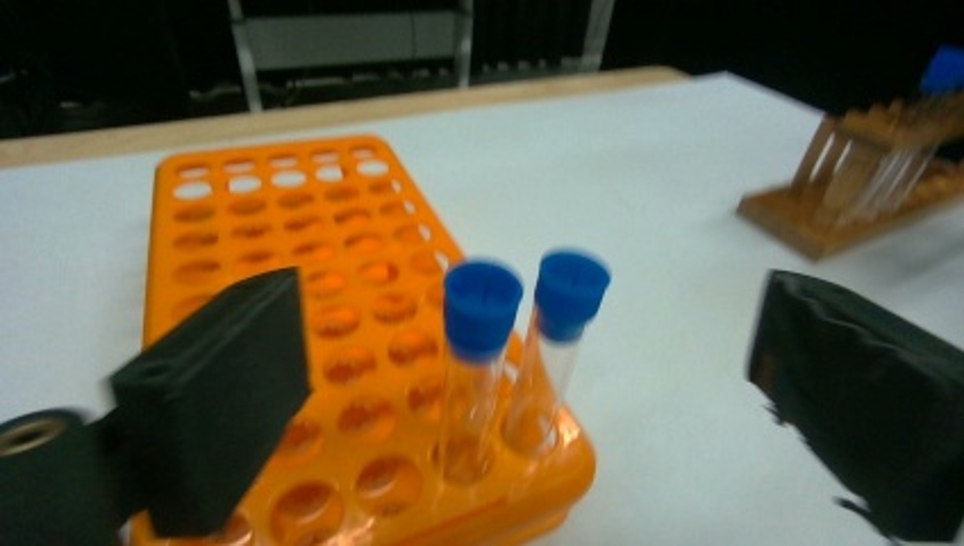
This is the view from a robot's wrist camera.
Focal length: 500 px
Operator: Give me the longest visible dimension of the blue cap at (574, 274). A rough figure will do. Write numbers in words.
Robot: two centimetres
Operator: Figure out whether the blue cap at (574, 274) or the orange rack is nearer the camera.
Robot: the blue cap
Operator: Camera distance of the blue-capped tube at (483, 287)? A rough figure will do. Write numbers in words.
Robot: ten centimetres
